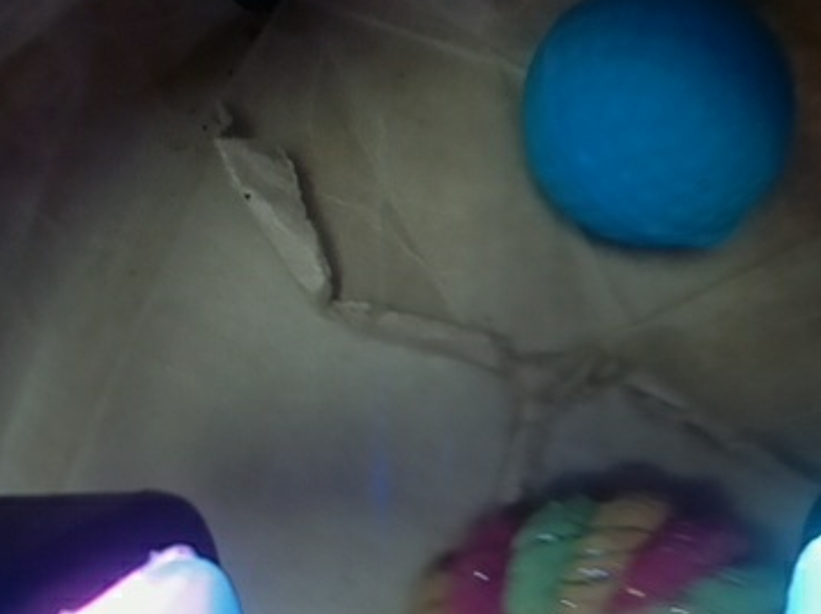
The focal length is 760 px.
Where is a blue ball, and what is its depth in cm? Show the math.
Pixel: (661, 111)
Endpoints: (523, 112), (794, 112)
Size in pixels = 794 - 523 = 271 px
Actual size ~ 3.9 cm
Depth = focal length * actual size / size in pixels = 760 * 3.9 / 271 = 10.9 cm
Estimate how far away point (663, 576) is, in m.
0.11
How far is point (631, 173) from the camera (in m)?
0.11
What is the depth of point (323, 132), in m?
0.12
